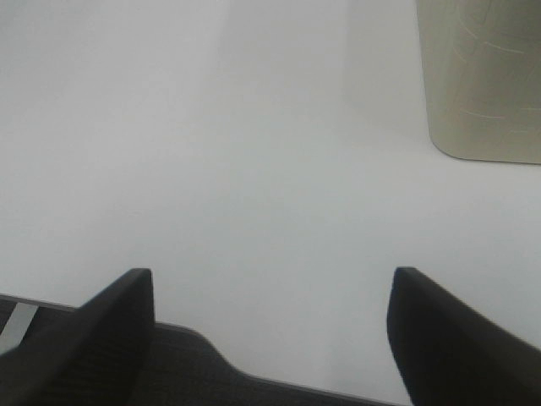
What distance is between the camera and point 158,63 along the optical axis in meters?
0.52

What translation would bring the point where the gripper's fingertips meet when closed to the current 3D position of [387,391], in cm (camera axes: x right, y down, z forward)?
(8.3, 11.3, 18.4)

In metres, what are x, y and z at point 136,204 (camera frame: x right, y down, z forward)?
(-0.126, 0.015, 0.400)

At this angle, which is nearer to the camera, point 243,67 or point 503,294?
point 503,294

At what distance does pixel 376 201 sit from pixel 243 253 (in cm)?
13.2

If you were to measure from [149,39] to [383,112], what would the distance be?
309 mm

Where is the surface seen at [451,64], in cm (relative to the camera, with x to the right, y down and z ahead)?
(13.8, -9.5, 32.6)

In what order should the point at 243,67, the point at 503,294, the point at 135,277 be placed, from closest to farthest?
the point at 135,277, the point at 503,294, the point at 243,67

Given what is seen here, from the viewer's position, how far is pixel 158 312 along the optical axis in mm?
342

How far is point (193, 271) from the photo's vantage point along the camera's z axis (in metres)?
0.36

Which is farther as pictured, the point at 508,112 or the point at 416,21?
the point at 416,21

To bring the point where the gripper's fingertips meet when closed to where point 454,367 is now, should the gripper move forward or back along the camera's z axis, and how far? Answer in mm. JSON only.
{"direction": "back", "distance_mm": 36}

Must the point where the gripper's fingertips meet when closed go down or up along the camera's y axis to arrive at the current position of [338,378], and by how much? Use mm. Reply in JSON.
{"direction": "down", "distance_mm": 107}

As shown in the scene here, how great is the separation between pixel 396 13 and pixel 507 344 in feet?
1.80

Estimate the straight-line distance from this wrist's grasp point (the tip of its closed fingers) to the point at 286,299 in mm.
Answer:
231

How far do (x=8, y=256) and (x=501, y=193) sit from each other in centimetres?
44.5

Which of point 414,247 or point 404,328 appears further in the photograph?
point 414,247

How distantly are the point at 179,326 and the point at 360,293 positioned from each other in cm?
14.7

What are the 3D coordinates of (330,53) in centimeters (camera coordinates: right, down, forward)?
(7.2, -16.3, 51.3)

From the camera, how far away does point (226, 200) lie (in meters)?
0.40

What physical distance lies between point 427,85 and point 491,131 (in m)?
0.10

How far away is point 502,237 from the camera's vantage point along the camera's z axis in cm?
36.8

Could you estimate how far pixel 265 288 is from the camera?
35.0 cm

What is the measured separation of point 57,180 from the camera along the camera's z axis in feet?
1.38

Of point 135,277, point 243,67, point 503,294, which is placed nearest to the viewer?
point 135,277

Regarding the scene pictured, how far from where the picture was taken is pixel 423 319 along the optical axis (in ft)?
0.32

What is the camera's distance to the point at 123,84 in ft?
1.63
